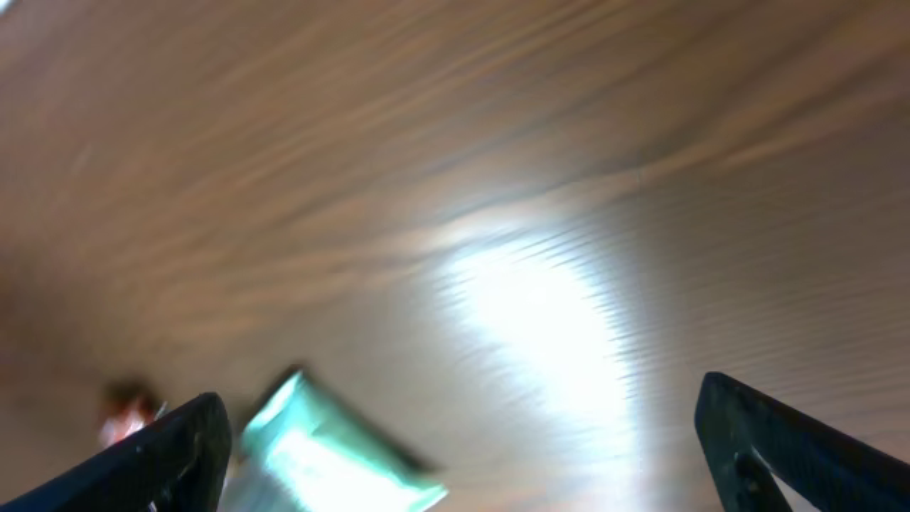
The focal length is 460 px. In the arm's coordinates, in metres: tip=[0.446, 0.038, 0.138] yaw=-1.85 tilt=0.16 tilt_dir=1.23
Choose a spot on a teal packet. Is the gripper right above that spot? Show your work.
Teal packet: pixel (339, 470)
Spot straight below the gripper: (499, 204)
Gap right in the picture: about -0.092 m
Gap up in the picture: about -0.175 m
Picture right, in the arm's axes = (cos(yaw), sin(yaw)) = (cos(-1.85), sin(-1.85)) = (-0.276, -0.961)
Picture up, in the arm's axes = (-sin(yaw), cos(yaw)) = (0.961, -0.276)
Move = gap right * picture right + gap up * picture up = -0.092 * (-0.276, -0.961) + (-0.175) * (0.961, -0.276) = (-0.143, 0.137) m
Goal = tip + move = (0.446, 0.038) + (-0.143, 0.137) = (0.303, 0.175) m
Distance to move = sqrt((-0.143)^2 + 0.137^2) = 0.198 m
Lined up (within 0.02 m)? 0.198 >= 0.02, so no
